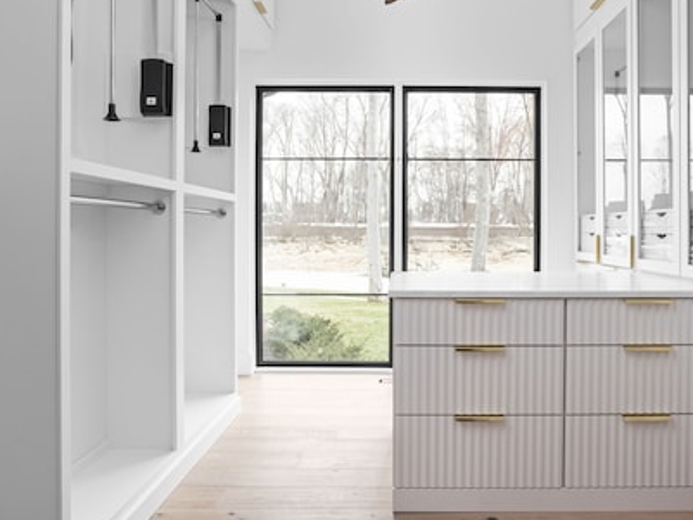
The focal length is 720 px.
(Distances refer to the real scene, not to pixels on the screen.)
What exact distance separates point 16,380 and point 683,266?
2425 millimetres

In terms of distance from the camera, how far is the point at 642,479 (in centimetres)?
241

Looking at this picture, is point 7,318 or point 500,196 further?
point 500,196

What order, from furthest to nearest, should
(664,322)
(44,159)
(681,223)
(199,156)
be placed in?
(199,156), (681,223), (664,322), (44,159)

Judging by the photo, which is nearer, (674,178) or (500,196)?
(674,178)

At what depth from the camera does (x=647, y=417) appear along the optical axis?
94.6 inches

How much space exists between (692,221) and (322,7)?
2.77m

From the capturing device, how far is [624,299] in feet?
7.88

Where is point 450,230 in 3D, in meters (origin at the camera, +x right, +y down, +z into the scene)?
(0.69, -0.19, 4.71)

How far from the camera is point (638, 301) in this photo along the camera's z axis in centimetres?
239

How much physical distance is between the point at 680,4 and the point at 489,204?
2.06 metres

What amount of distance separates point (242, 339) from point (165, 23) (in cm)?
241

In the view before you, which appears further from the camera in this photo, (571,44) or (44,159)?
(571,44)

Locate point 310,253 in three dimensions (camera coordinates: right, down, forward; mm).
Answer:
(-233, -46, 4771)

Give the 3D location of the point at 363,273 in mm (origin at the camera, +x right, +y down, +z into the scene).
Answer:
(118, 91, 4767)

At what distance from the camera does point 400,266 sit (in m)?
4.71

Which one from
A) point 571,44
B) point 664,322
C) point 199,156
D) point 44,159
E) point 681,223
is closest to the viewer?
point 44,159

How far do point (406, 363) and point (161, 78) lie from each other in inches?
52.8

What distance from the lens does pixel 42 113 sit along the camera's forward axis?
182 cm

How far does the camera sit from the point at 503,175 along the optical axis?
470 centimetres

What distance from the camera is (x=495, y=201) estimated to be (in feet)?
15.5

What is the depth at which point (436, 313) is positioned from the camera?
2424mm

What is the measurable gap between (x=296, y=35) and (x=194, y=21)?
1.06 meters
